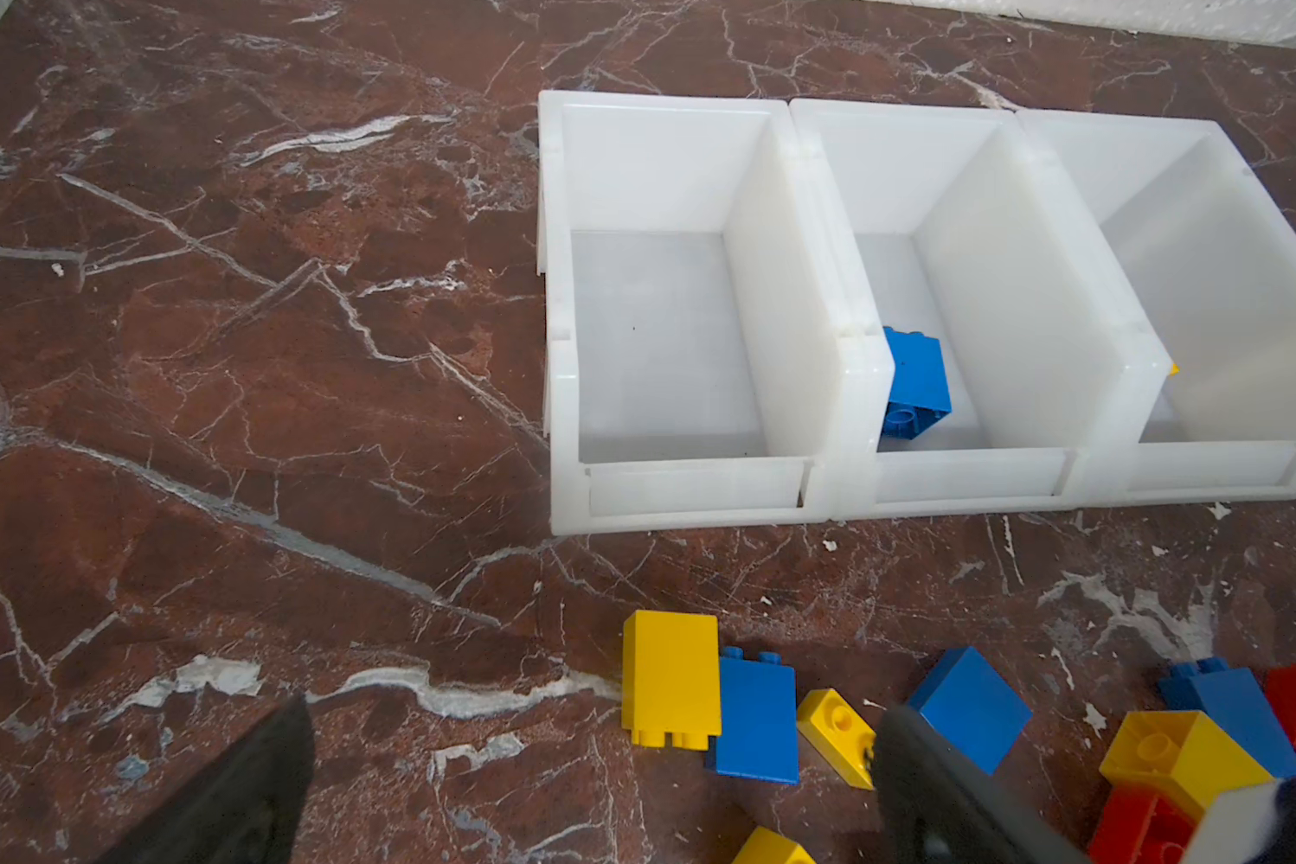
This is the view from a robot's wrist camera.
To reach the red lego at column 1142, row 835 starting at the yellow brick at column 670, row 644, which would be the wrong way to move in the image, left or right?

Left.

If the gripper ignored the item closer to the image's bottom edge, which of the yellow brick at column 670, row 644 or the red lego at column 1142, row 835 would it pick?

The yellow brick.

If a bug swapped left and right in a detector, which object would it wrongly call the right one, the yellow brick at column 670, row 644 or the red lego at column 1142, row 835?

The yellow brick.

